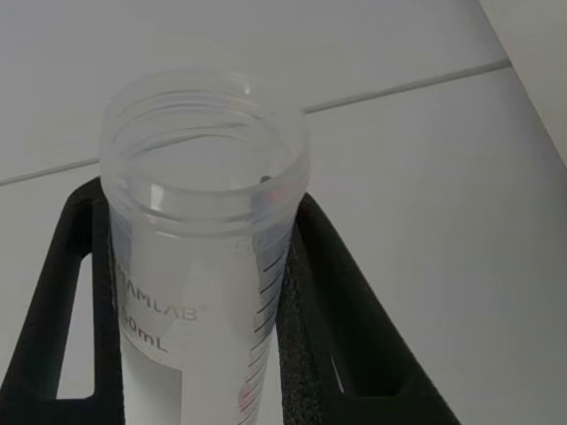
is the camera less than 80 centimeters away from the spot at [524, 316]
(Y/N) Y
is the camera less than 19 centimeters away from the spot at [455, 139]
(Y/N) N
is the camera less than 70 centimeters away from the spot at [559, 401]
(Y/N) Y
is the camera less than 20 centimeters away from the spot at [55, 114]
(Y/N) N
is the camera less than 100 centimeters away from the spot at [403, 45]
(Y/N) Y
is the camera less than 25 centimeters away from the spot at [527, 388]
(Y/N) N
